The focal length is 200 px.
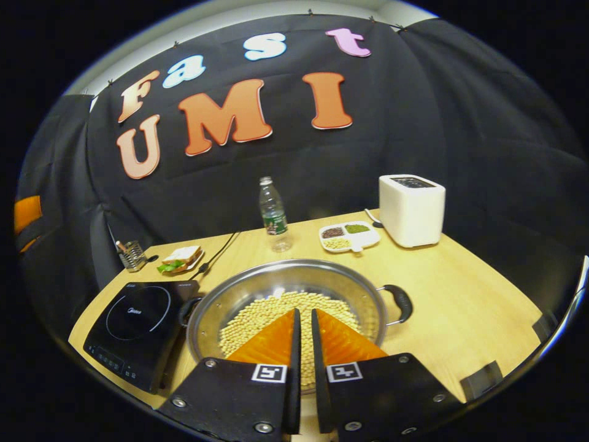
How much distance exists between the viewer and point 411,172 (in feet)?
2.337

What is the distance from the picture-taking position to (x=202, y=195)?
742 millimetres

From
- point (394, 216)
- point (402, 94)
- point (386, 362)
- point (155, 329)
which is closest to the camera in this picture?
point (386, 362)

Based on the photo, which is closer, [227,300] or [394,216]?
[227,300]

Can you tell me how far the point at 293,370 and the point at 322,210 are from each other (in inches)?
29.08

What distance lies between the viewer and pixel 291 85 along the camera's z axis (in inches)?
23.07

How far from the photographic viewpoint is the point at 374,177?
732 mm

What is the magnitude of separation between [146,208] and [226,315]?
2.612 feet

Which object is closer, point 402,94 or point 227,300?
point 227,300

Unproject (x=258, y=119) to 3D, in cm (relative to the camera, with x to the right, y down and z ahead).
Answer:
(-13.8, -43.3, 63.9)

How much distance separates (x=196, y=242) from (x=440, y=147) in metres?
1.165

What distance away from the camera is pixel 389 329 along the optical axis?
220 mm

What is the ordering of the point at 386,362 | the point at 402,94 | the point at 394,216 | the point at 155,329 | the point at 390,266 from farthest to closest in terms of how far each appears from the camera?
the point at 402,94 → the point at 394,216 → the point at 390,266 → the point at 155,329 → the point at 386,362

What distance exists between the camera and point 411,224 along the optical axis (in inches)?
14.52

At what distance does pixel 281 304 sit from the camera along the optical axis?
0.299m

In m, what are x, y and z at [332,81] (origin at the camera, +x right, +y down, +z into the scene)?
(0.143, -0.628, 0.576)

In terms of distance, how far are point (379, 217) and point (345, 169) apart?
276 mm

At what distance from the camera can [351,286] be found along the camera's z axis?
0.855 ft

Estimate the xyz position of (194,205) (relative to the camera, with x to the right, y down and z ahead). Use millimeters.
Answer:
(-426, -74, 755)

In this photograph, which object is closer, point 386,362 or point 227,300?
point 386,362

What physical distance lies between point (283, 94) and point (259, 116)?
13.6cm

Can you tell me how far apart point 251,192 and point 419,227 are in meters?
0.602

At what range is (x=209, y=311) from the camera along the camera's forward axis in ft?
0.811
